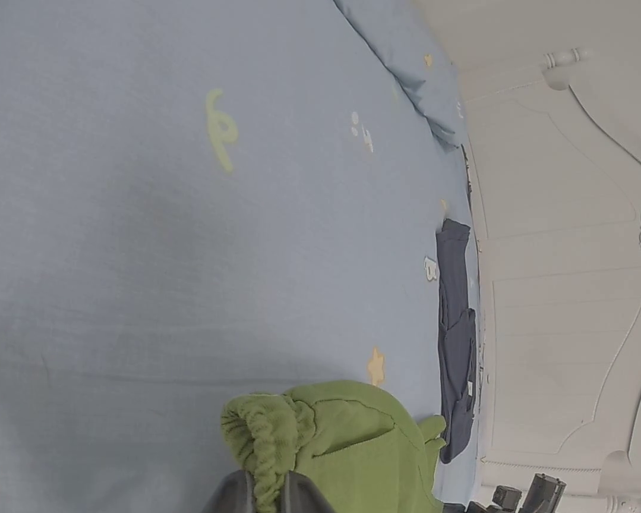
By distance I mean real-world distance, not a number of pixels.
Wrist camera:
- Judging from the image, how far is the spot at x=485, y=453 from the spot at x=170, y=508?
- 97.7 cm
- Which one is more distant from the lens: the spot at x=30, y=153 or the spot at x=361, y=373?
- the spot at x=361, y=373
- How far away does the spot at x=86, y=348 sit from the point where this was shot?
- 8.7 cm
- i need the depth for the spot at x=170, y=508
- 9.4 cm
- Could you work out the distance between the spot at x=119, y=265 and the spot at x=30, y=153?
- 5.6 cm
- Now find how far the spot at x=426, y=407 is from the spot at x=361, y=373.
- 20.3 cm
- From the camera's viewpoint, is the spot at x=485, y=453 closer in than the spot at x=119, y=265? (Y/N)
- N
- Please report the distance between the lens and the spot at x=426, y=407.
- 38.0 cm
